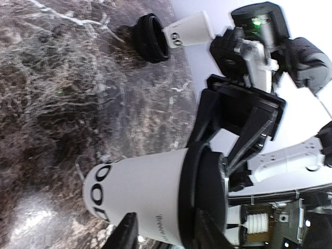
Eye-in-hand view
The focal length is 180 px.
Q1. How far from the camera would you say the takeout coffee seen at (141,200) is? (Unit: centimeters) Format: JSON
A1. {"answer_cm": 11}

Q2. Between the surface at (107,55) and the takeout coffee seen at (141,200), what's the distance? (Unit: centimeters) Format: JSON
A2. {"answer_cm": 18}

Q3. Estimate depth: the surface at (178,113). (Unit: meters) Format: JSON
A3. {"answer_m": 0.40}

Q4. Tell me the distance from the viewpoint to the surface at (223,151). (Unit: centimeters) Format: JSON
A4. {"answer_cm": 68}

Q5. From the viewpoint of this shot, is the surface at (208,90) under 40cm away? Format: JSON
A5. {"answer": true}

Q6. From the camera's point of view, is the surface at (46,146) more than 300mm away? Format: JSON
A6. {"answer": false}

